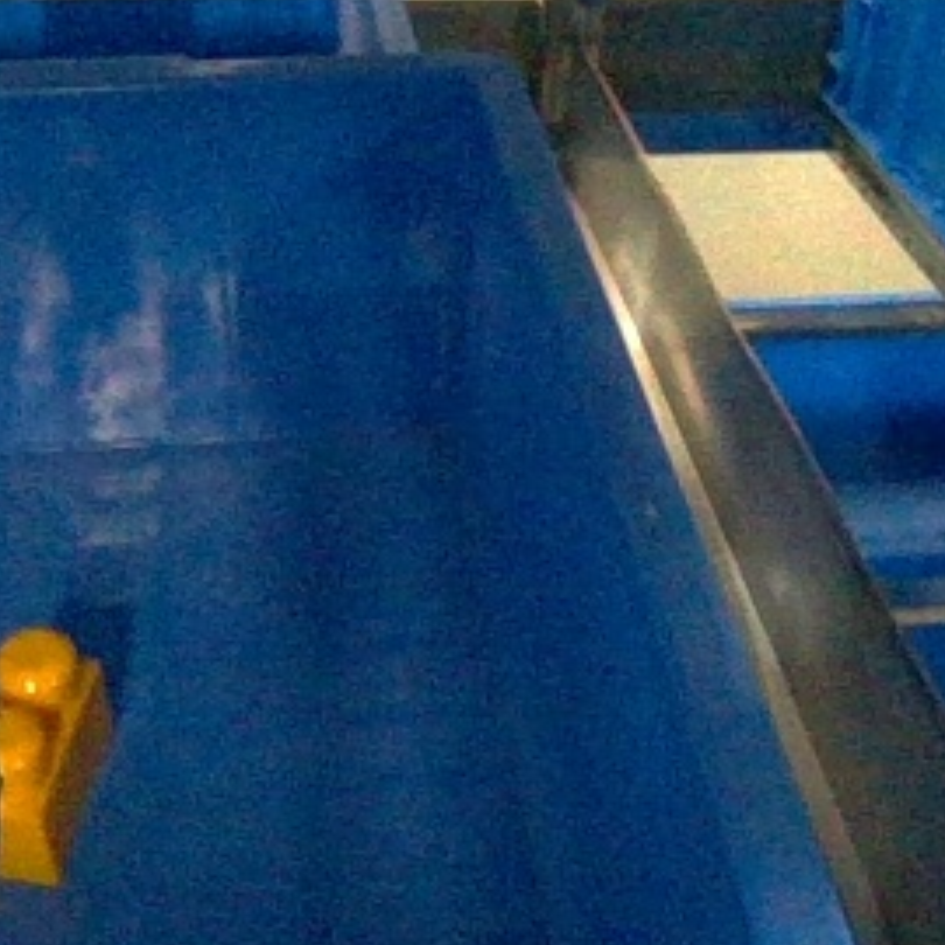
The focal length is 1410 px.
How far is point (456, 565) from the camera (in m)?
0.552
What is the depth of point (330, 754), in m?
0.488
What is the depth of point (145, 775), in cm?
48.0
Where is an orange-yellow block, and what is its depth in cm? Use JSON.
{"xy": [47, 722], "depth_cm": 43.9}
